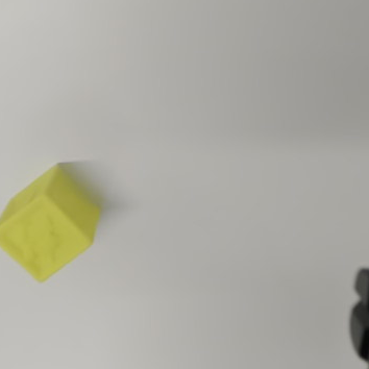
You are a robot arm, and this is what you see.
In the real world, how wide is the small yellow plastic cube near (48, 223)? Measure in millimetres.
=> 82
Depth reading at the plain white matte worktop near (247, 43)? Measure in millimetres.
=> 384
